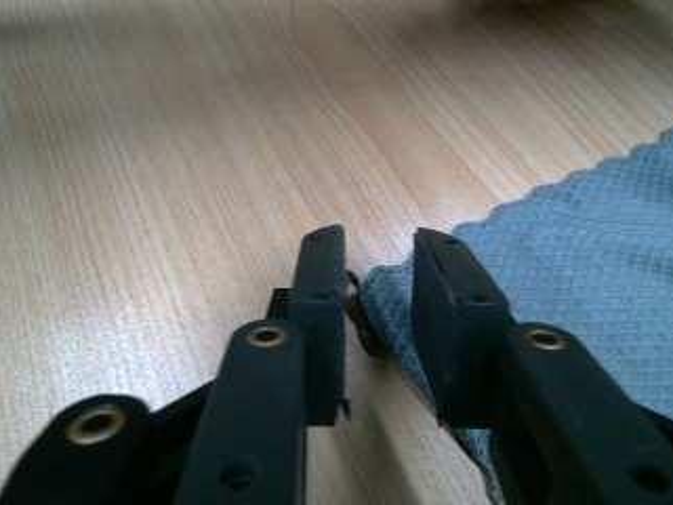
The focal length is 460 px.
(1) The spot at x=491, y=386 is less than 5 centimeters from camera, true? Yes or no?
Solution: No
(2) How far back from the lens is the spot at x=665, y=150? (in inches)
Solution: Around 5.6 inches
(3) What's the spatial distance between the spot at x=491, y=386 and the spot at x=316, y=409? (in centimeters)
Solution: Around 2.9 centimeters
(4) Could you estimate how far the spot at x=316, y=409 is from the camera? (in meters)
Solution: Around 0.075 meters
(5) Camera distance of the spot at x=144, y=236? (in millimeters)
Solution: Around 119 millimeters
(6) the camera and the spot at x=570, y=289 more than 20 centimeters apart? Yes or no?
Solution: No
